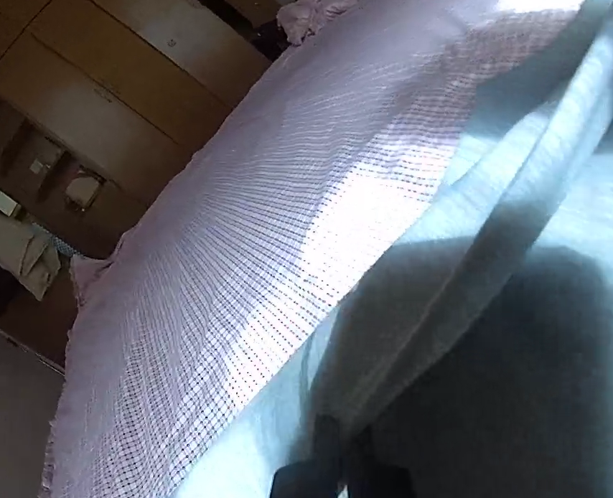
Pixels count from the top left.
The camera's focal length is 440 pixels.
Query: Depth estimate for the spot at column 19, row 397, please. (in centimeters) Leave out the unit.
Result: 241.9
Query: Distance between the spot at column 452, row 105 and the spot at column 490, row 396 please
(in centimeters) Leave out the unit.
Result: 27.1
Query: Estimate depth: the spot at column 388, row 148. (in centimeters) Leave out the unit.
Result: 38.2
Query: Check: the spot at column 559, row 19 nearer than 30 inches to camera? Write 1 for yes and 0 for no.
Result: 1
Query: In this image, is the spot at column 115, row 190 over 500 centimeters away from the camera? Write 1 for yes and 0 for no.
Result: 0
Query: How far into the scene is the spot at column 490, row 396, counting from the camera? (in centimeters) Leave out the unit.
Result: 16.3
